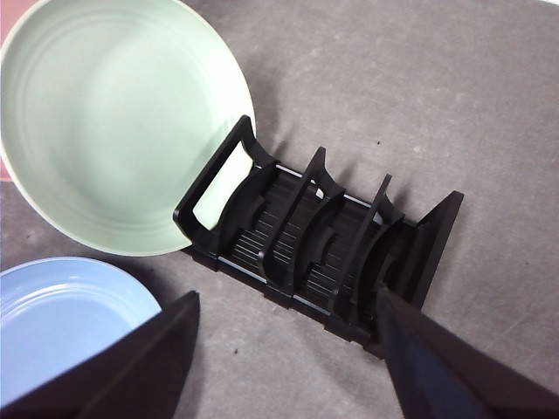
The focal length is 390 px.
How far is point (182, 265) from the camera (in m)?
0.343
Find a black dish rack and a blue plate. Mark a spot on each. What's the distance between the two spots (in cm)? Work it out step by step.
Black dish rack: at (317, 248), depth: about 33.2 cm
Blue plate: at (66, 307), depth: about 32.3 cm
Offset in the image plane: about 21.1 cm
Depth offset = 33.2 - 32.3 = 0.9 cm
Distance = sqrt(offset in the image plane^2 + depth offset^2) = sqrt(21.1^2 + 0.9^2) = 21.1 cm
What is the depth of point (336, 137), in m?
0.402
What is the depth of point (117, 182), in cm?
30.0
